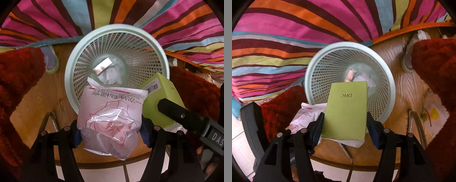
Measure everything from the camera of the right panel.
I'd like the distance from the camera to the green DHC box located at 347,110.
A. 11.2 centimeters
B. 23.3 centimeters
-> A
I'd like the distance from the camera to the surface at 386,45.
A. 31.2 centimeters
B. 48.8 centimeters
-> A
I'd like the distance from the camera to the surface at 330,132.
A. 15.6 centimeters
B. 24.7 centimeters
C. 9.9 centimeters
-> C
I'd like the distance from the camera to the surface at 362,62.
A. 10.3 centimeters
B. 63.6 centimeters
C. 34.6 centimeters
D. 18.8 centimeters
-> C
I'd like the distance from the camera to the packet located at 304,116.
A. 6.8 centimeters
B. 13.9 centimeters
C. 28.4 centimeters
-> B
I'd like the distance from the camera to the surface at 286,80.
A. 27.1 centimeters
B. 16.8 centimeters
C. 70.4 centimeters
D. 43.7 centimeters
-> A
